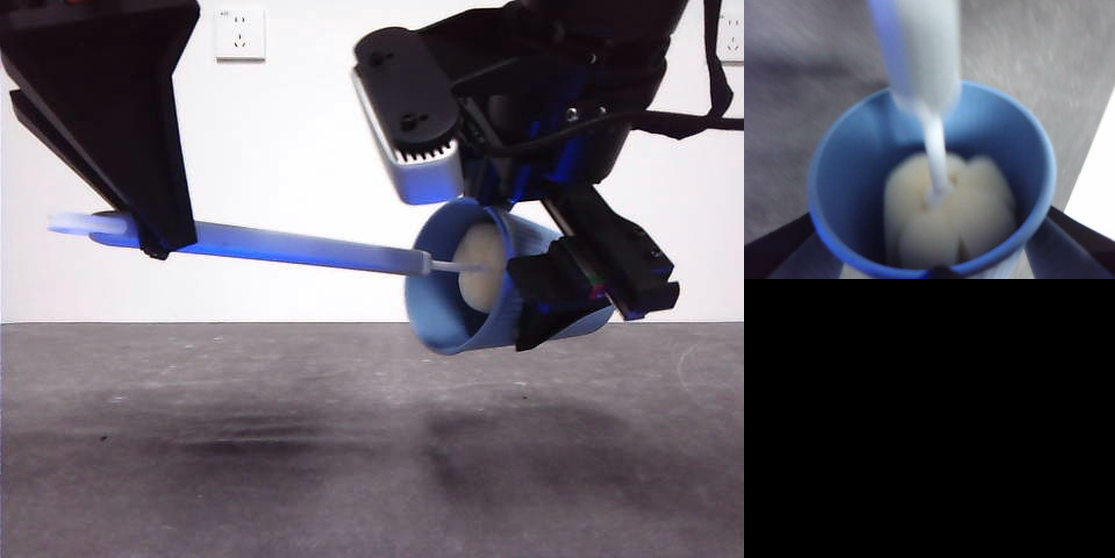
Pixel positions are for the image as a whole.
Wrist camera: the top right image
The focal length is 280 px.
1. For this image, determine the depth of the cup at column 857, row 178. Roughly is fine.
11 centimeters, roughly.
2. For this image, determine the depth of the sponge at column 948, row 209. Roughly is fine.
11 centimeters, roughly.
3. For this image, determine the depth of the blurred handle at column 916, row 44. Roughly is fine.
9 centimeters, roughly.
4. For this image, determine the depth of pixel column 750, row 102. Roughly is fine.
14 centimeters, roughly.
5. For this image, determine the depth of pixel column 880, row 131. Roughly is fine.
12 centimeters, roughly.
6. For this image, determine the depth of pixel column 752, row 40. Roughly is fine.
13 centimeters, roughly.
